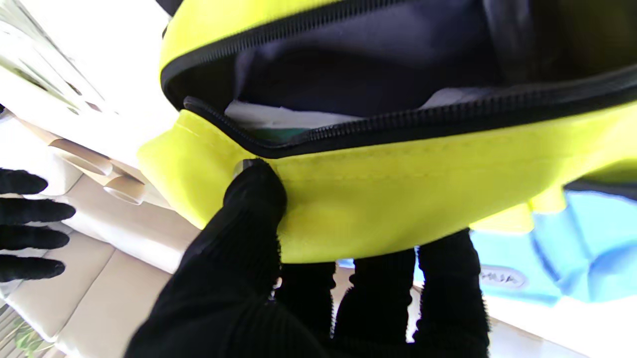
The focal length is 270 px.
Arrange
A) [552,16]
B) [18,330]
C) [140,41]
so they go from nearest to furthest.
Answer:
[552,16], [140,41], [18,330]

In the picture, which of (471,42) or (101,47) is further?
(101,47)

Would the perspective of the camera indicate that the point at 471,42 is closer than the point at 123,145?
Yes

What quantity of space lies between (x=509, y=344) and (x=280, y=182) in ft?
2.19

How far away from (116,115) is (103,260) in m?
0.39

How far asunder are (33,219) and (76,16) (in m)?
0.19

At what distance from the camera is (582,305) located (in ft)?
1.01

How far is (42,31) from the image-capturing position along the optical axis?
29.8 centimetres

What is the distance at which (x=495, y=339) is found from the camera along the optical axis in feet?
1.75

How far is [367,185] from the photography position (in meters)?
0.10

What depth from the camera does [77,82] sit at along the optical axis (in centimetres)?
37.4

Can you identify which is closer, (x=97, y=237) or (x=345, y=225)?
(x=345, y=225)

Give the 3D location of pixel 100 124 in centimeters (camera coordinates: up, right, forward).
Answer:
(11.2, -38.1, 50.4)

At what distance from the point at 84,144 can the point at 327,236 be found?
0.85 meters

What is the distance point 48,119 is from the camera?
2.065ft

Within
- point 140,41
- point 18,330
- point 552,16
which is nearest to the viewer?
point 552,16

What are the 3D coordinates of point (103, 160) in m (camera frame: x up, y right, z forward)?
(0.064, -0.532, 0.716)

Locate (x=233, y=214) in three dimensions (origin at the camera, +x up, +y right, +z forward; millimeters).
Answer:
(-8, -20, 77)

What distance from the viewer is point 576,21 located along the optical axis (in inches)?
3.88

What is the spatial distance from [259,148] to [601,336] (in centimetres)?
54.0

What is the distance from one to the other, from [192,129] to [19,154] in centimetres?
96.4

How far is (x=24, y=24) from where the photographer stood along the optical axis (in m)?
0.29

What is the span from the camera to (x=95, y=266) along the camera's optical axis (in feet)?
2.05
